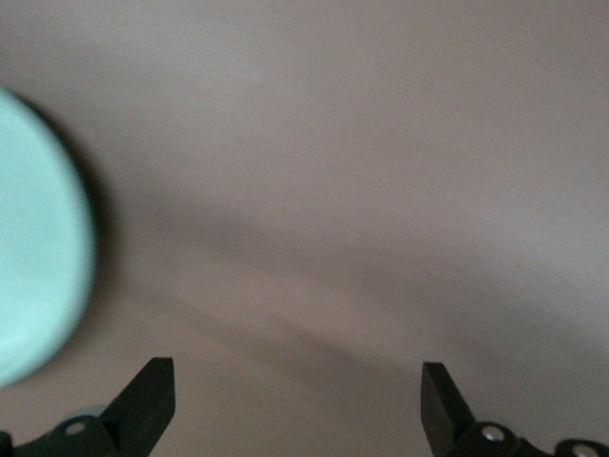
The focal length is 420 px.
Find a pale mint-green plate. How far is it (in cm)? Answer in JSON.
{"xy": [33, 221], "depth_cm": 26.0}
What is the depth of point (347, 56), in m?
0.248
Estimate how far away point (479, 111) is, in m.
0.251
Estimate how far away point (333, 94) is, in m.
0.251
